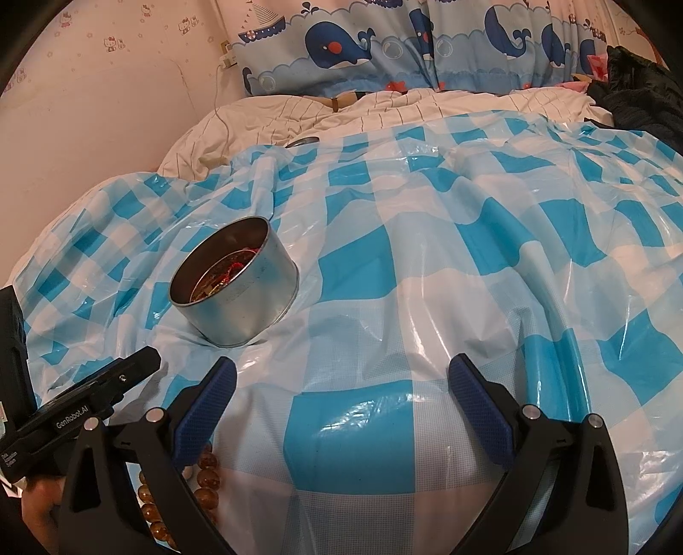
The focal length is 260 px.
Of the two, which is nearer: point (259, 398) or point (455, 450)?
point (455, 450)

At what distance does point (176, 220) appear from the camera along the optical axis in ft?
1.557

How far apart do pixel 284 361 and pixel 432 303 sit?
90mm

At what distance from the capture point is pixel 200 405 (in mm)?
74

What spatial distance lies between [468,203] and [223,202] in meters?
0.336

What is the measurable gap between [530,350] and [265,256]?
0.527 feet

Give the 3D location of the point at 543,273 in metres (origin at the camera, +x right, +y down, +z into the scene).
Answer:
(0.103, -0.006, 0.106)

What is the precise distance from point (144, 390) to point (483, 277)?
251 mm

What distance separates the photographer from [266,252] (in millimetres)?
169

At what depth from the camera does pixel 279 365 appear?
14.7 centimetres

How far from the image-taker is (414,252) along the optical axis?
15.4 centimetres

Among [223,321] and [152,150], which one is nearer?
[223,321]

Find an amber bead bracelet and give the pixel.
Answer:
[205, 483]

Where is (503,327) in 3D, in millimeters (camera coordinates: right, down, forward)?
(75, 19, 105)

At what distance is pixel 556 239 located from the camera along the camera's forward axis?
0.417ft

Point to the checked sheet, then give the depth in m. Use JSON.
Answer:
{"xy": [427, 278], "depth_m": 0.141}

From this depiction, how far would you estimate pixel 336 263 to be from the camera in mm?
190

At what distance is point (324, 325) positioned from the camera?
152mm

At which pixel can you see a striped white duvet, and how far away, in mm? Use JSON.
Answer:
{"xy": [384, 111], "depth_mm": 678}
